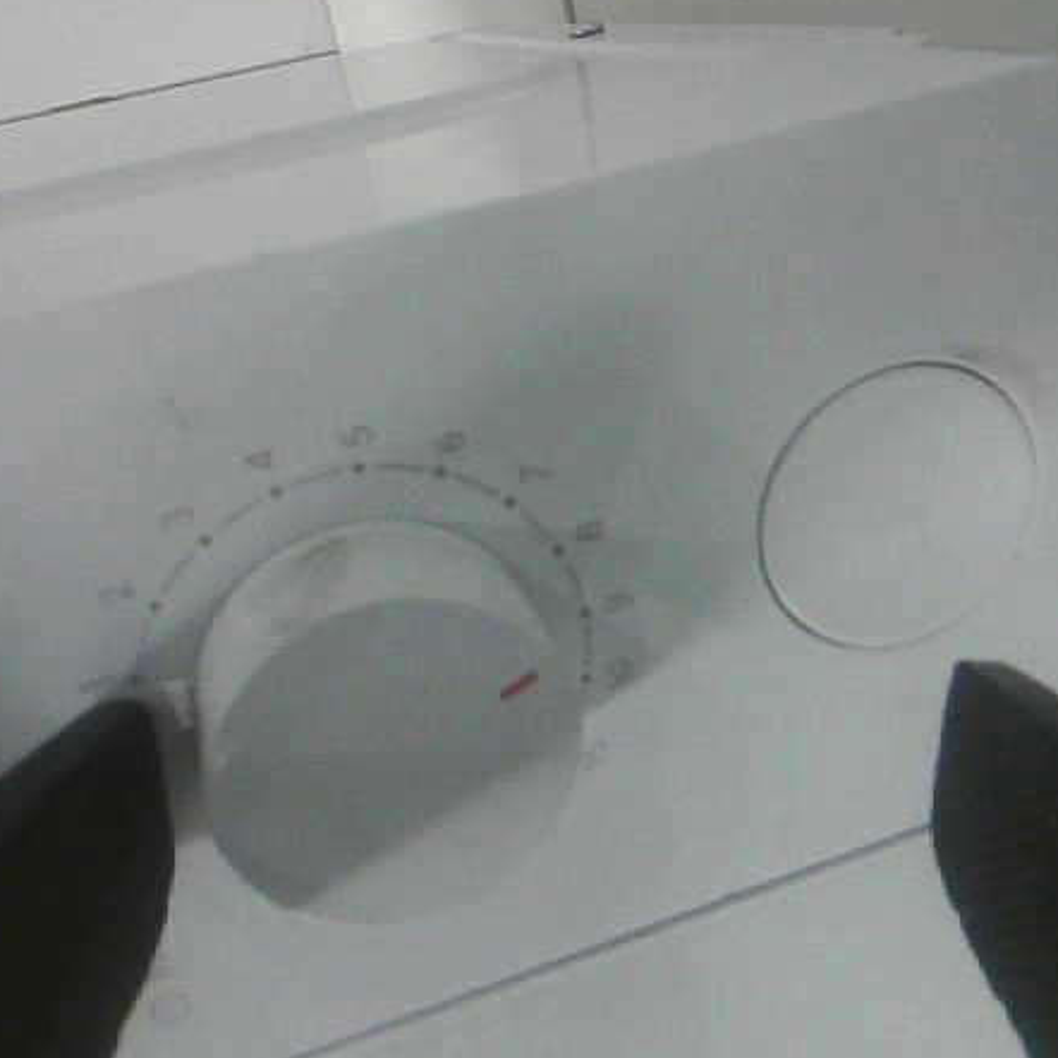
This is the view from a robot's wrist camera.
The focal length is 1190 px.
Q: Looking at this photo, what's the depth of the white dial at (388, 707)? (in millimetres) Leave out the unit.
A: 112
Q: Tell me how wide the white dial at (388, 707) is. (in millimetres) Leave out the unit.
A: 36
